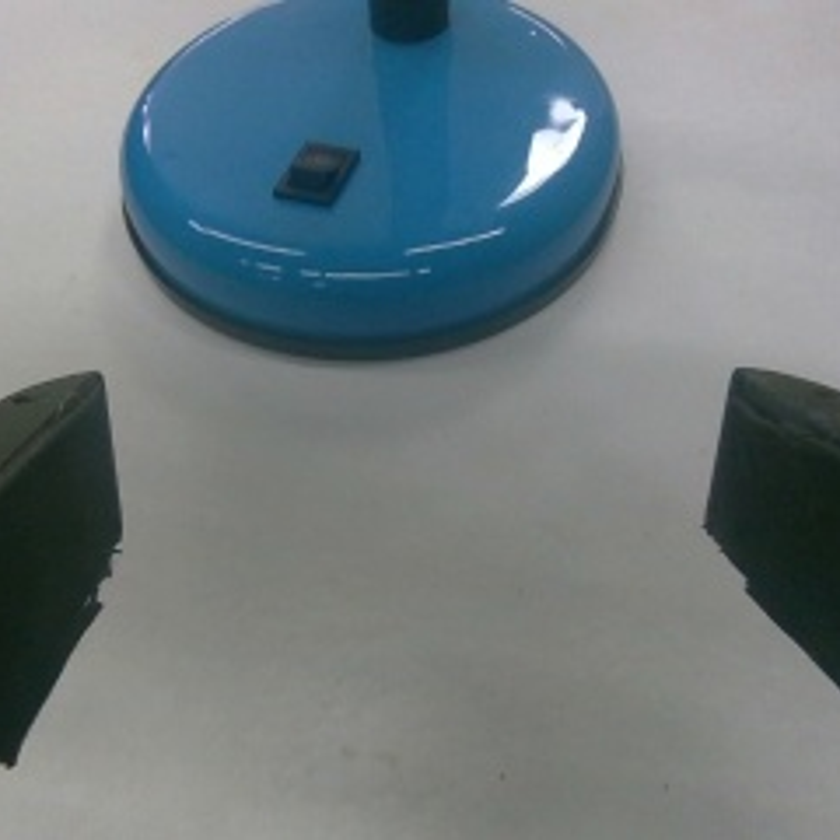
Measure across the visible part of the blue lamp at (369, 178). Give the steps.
Actual size ≈ 12.6 cm
Edges: (124, 178), (617, 178)
Size in pixels = 617 − 124 = 493 px
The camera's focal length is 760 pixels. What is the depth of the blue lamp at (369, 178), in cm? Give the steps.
Distance from the camera = focal length × actual size ÷ size in pixels = 760 × 12.6 ÷ 493 = 19.4 cm
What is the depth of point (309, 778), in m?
0.133
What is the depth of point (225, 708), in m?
0.140
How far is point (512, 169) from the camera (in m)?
0.187
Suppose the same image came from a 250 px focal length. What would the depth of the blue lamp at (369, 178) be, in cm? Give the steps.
Distance from the camera = focal length × actual size ÷ size in pixels = 250 × 12.6 ÷ 493 = 6.4 cm
